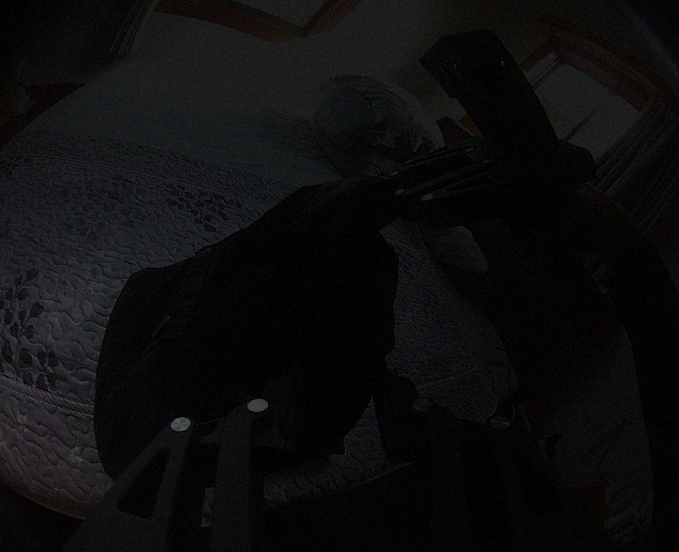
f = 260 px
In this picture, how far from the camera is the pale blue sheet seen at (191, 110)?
Approx. 702 millimeters.
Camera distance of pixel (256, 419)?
Approx. 70 millimeters.
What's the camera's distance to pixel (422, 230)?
Approx. 1074 millimeters.
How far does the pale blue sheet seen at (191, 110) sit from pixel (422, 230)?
Approx. 1089 millimeters.
